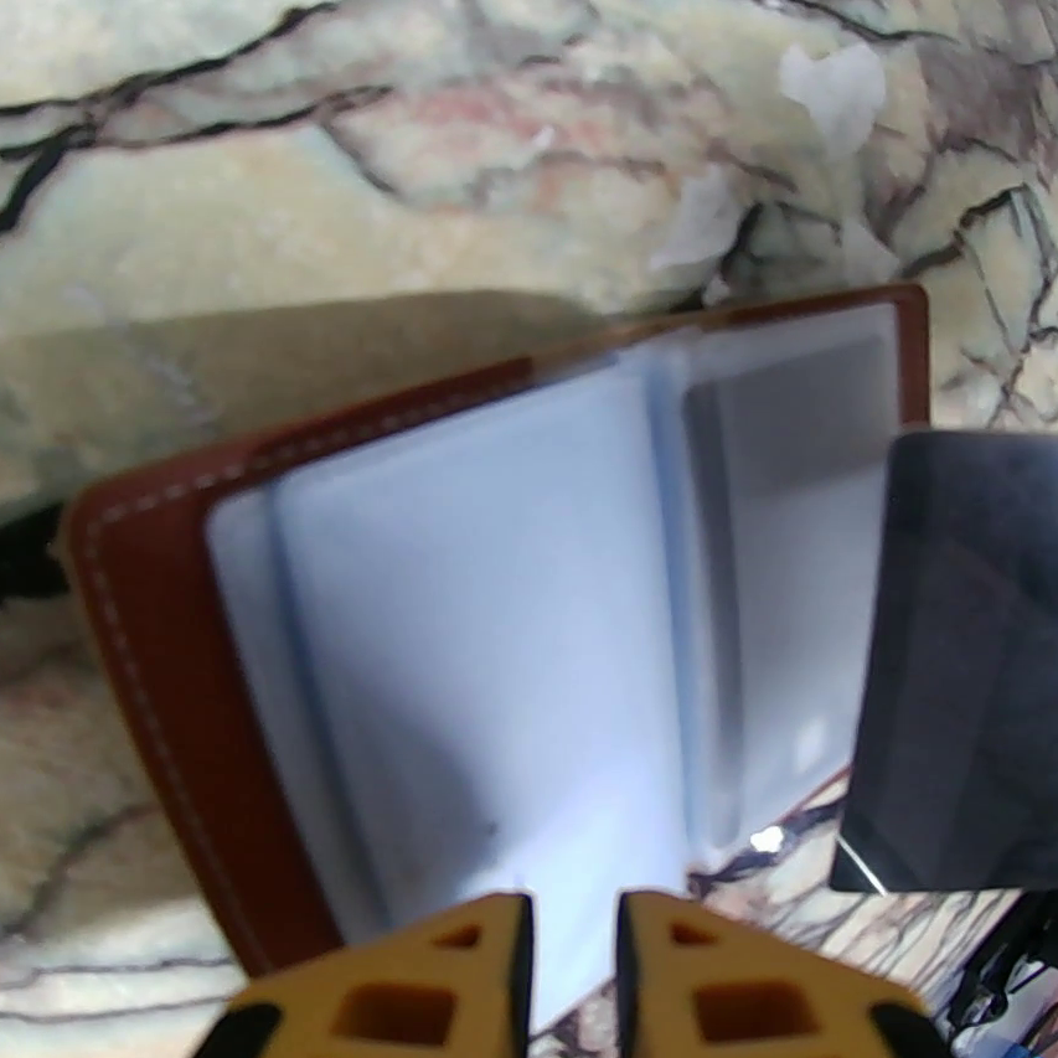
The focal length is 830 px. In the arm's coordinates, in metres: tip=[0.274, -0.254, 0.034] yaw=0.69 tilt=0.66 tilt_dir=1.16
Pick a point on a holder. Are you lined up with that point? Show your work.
Holder: at (166, 597)
Where the gripper would land, going straight down: (488, 853)
Error right in the image ≈ -0.036 m
Error up in the image ≈ 0.041 m
Image right, in the arm's axes = (cos(yaw), sin(yaw)) = (cos(0.69), sin(0.69)) = (0.771, 0.637)
Image up, in the arm's axes = (-sin(yaw), cos(yaw)) = (-0.637, 0.771)
Move = error right × image right + error up × image up = -0.036 × (0.771, 0.637) + 0.041 × (-0.637, 0.771) = (-0.054, 0.009) m
Target = tip + move = (0.274, -0.254) + (-0.054, 0.009) = (0.220, -0.245) m
Length of the move = √((-0.054)² + 0.009²) = 0.055 m
Lined up (within 0.02 m)? 0.055 ≥ 0.02, so no
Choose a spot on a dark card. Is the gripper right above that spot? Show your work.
Dark card: at (997, 644)
Where the gripper would land, going straight down: (488, 853)
Error right in the image ≈ 0.051 m
Error up in the image ≈ 0.028 m
Image right, in the arm's axes = (cos(yaw), sin(yaw)) = (cos(0.69), sin(0.69)) = (0.771, 0.637)
Image up, in the arm's axes = (-sin(yaw), cos(yaw)) = (-0.637, 0.771)
Move = error right × image right + error up × image up = 0.051 × (0.771, 0.637) + 0.028 × (-0.637, 0.771) = (0.021, 0.054) m
Target = tip + move = (0.274, -0.254) + (0.021, 0.054) = (0.295, -0.200) m
Length of the move = √(0.021² + 0.054²) = 0.058 m
Lined up (within 0.02 m)? 0.058 ≥ 0.02, so no
